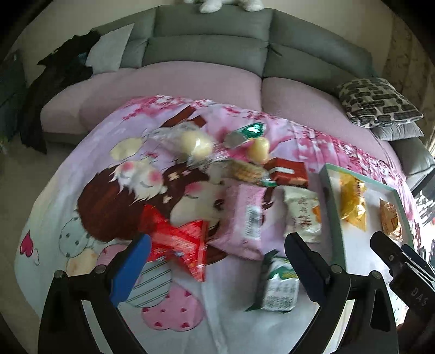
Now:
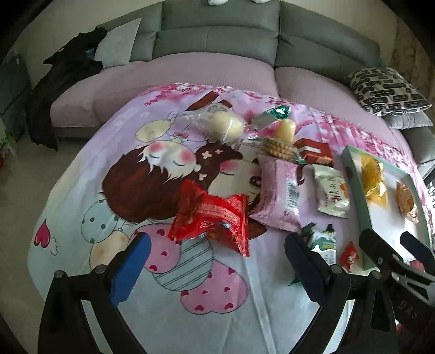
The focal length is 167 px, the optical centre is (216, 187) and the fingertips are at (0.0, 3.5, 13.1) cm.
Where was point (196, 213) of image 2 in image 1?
[150, 240]
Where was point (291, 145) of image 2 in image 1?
[260, 167]
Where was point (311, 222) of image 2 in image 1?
[274, 248]
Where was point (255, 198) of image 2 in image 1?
[217, 223]
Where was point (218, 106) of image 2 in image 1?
[188, 125]
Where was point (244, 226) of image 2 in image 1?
[202, 252]
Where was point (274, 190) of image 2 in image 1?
[232, 218]
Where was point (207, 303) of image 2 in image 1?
[165, 321]
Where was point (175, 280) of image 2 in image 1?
[137, 297]
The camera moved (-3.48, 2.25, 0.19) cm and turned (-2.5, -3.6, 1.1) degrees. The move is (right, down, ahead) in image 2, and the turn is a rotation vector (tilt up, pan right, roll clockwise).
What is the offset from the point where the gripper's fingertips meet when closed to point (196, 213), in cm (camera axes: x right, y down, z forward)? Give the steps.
In image 1: (150, 240)
Lens distortion: too large to triangulate
Depth by eye ~ 14.7 cm
Right of the camera = (x - centre x) * depth / focal length = (196 - 216) * 14.7 / 167 = -1.8 cm
Down from the camera = (y - centre y) * depth / focal length = (213 - 187) * 14.7 / 167 = 2.3 cm
From the fingertips = (right, down, depth) - fingertips = (-1.8, 2.3, 14.7) - (0.0, 3.5, 13.1) = (-1.8, -1.2, 1.6) cm
If I closed now, would that point be between the fingertips? no
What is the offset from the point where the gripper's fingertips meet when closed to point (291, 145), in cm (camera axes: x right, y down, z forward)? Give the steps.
In image 1: (260, 167)
Lens distortion: too large to triangulate
Depth by eye ~ 21.4 cm
Right of the camera ~ 10.5 cm
Down from the camera ~ -5.9 cm
From the fingertips = (right, down, depth) - fingertips = (10.5, -5.9, 21.4) - (0.0, 3.5, 13.1) = (10.5, -9.4, 8.3) cm
If I closed now, would that point be between the fingertips? no
